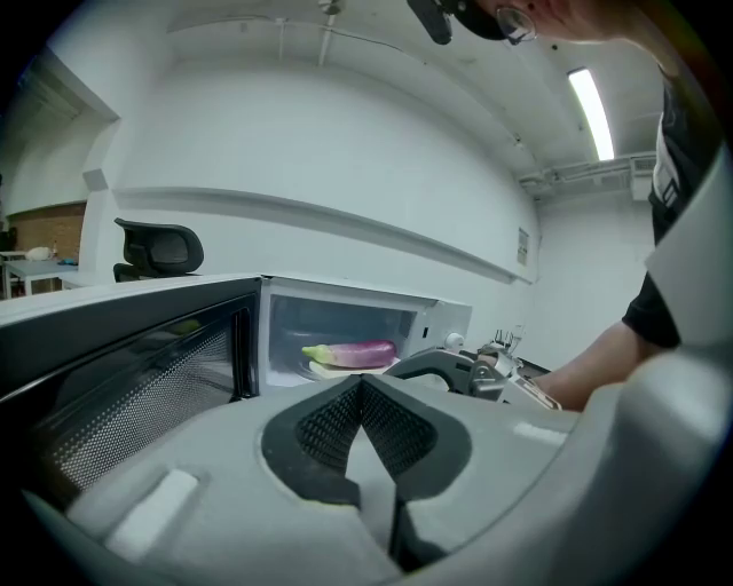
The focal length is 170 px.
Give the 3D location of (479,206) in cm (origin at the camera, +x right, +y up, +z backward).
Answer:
(135.1, 97.7, -167.9)

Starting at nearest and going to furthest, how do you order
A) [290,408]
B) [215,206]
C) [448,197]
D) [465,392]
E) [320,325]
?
[290,408]
[465,392]
[320,325]
[215,206]
[448,197]

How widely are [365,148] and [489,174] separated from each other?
1730 mm

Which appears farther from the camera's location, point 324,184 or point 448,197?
point 448,197

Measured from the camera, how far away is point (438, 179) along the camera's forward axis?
1456mm

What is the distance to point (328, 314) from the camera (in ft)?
1.895

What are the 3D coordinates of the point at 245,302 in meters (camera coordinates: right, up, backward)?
(-0.156, -0.016, -0.206)

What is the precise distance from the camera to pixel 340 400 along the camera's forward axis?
0.080 metres

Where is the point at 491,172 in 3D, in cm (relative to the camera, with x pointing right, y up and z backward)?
(171.5, 157.7, -172.4)

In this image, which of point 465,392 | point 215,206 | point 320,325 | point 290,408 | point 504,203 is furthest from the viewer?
point 504,203

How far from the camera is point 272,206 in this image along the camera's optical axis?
3.855 feet

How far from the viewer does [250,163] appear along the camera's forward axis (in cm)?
96.6

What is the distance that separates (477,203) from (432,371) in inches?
87.33

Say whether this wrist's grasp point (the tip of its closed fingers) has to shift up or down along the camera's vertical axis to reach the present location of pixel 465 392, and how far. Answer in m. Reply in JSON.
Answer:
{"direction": "down", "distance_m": 0.052}

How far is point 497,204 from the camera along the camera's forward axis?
179.8 centimetres

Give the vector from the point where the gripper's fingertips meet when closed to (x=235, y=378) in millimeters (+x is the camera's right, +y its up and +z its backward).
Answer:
(-197, -78, -97)

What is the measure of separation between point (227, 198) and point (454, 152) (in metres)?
2.259

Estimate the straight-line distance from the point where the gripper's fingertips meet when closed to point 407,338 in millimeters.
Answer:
277

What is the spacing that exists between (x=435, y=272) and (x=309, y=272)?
123.5 centimetres

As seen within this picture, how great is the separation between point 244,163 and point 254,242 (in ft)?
2.002

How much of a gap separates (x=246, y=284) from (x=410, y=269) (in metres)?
1.550

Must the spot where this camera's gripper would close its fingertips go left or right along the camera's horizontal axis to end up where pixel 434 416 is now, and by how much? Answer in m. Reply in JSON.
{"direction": "right", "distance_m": 0.020}

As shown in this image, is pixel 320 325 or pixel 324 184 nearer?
pixel 320 325

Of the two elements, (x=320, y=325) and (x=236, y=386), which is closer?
(x=236, y=386)

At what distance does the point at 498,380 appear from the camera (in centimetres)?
12.6

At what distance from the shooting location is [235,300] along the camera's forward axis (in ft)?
0.582

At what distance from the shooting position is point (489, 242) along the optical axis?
1.794 m
